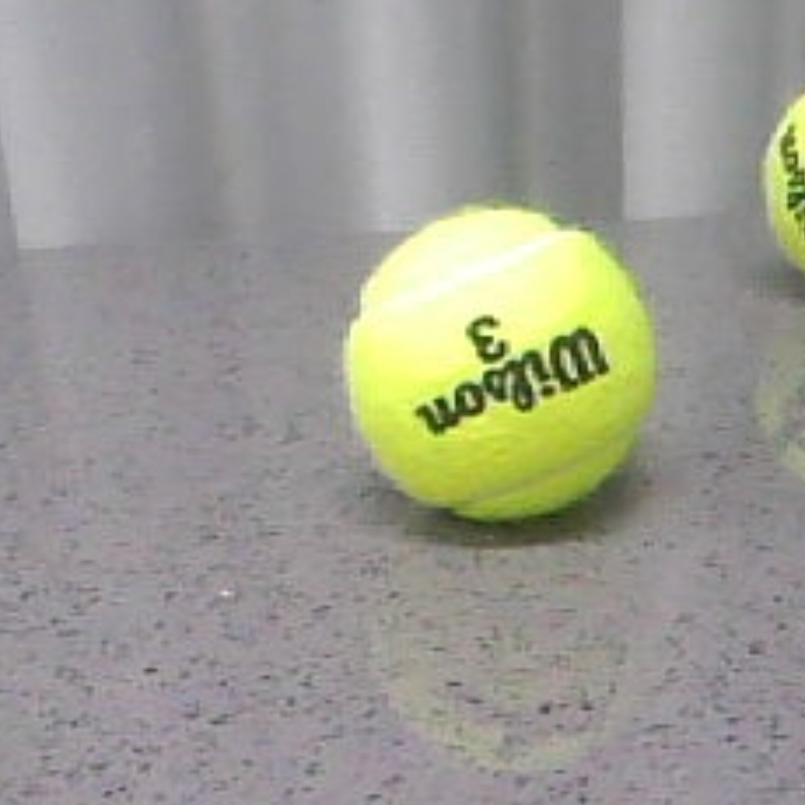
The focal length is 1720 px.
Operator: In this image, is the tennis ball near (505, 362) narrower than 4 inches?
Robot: yes
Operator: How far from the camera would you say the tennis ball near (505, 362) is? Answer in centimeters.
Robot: The camera is 33.3 centimeters from the tennis ball near (505, 362).
